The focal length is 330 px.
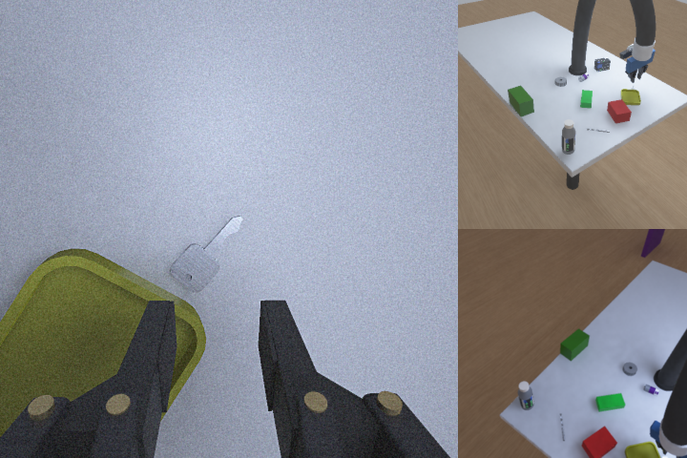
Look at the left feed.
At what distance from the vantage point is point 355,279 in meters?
0.183

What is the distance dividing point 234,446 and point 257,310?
0.258ft

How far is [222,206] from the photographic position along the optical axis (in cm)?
15.8

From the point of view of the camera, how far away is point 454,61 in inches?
6.95

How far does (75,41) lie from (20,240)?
3.31 inches

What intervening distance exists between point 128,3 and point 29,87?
0.052 m

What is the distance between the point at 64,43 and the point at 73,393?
15.1 cm

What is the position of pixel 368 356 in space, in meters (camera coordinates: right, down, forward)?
(0.081, 0.074, 0.194)

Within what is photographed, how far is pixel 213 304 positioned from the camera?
0.165 metres

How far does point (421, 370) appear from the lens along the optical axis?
206mm

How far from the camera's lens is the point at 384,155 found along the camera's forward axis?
17.5cm

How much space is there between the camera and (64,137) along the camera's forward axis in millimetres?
136

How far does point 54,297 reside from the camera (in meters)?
0.142

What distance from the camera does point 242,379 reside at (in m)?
0.176

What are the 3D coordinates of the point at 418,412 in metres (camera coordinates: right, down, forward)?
(0.120, 0.117, 0.212)

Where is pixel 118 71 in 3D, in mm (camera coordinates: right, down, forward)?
(-46, -65, 137)
